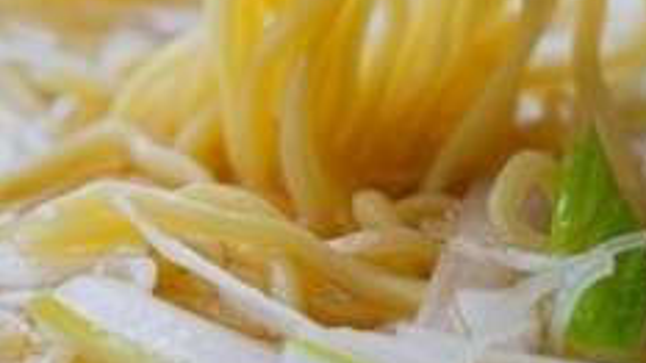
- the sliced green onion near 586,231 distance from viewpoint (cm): 39.9
